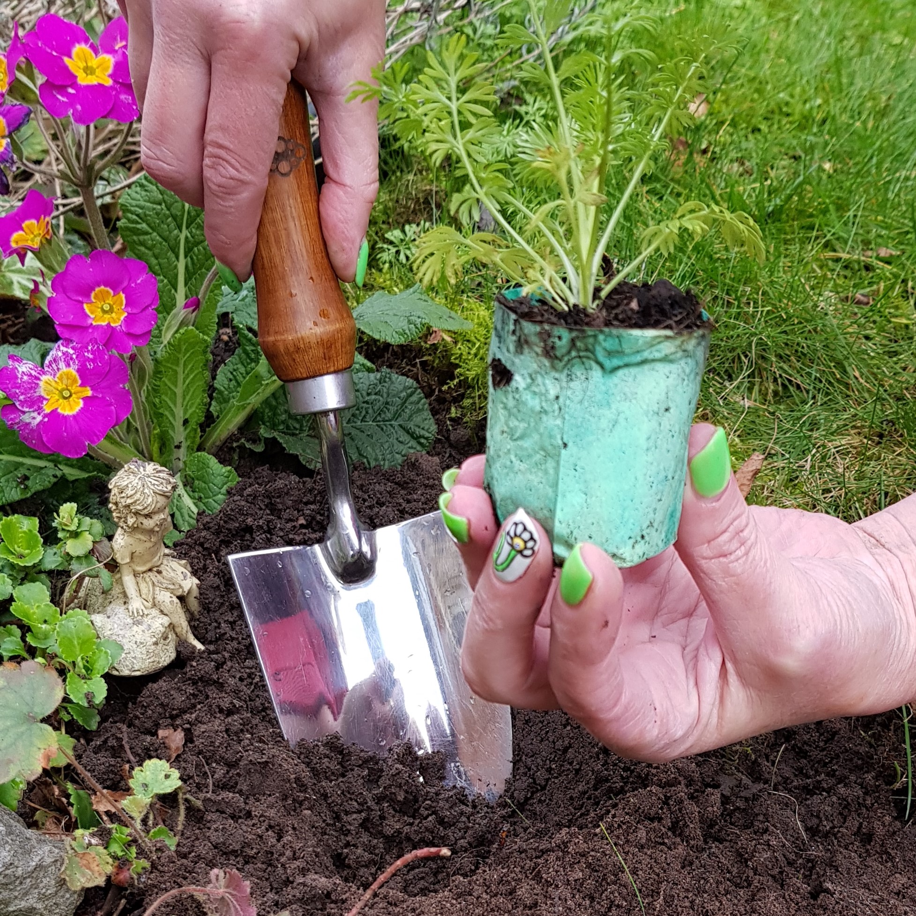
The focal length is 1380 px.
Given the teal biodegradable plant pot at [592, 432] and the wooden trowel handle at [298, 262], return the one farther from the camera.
wooden trowel handle
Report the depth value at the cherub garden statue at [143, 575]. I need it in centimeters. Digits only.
51.2
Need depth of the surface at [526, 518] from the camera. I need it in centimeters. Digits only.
37.9
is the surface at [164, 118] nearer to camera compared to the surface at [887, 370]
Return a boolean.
True
